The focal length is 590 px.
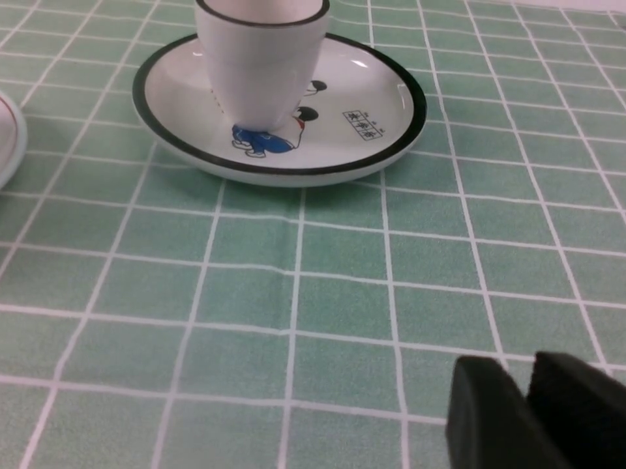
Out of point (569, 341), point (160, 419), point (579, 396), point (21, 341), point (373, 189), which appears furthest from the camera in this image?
point (373, 189)

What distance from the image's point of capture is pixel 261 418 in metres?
0.239

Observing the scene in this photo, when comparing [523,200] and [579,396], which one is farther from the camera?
[523,200]

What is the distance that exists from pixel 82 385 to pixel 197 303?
63 mm

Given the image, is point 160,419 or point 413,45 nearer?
point 160,419

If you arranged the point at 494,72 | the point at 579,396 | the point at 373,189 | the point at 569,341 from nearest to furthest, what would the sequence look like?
1. the point at 579,396
2. the point at 569,341
3. the point at 373,189
4. the point at 494,72

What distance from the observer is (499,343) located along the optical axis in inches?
10.99

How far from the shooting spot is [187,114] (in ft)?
1.265

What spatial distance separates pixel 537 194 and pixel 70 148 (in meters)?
0.288

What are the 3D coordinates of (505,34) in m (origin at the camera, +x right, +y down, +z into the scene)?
(0.170, -0.177, 0.533)

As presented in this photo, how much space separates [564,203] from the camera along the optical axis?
36.3 cm

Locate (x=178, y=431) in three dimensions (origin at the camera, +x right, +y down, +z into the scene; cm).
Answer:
(-5.3, 7.8, 23.2)

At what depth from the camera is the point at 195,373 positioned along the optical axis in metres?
0.252

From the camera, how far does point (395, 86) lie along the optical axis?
1.349ft

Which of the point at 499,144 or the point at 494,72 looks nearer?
the point at 499,144

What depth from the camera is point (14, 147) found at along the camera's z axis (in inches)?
12.76

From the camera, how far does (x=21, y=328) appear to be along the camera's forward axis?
0.855 feet

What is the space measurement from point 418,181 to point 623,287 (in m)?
0.126

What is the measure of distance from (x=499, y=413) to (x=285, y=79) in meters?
0.285

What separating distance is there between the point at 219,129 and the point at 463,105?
182 mm

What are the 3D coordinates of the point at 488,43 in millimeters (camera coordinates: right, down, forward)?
(150, -164, 517)

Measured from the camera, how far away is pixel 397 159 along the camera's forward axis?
350 mm

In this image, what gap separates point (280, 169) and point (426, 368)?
0.134m
